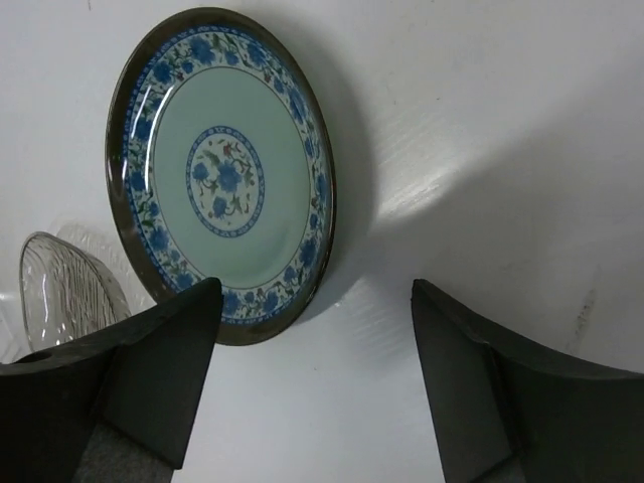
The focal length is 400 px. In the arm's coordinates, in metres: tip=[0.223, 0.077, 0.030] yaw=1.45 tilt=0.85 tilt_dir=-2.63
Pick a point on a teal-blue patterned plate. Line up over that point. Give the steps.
Teal-blue patterned plate: pixel (222, 171)
Where the gripper would land: (344, 275)
Gap right in the image: about -0.065 m
Gap up in the image: about 0.041 m
Image right, in the arm's axes = (cos(yaw), sin(yaw)) = (cos(1.45), sin(1.45)) = (0.121, 0.993)
Image up, in the arm's axes = (-sin(yaw), cos(yaw)) = (-0.993, 0.121)
Move = gap right * image right + gap up * image up = -0.065 * (0.121, 0.993) + 0.041 * (-0.993, 0.121) = (-0.049, -0.060) m
Target = tip + move = (0.223, 0.077) + (-0.049, -0.060) = (0.174, 0.017) m
Distance to move = sqrt((-0.049)^2 + (-0.060)^2) = 0.077 m
Lined up to begin with (within 0.02 m)? 0.077 >= 0.02, so no
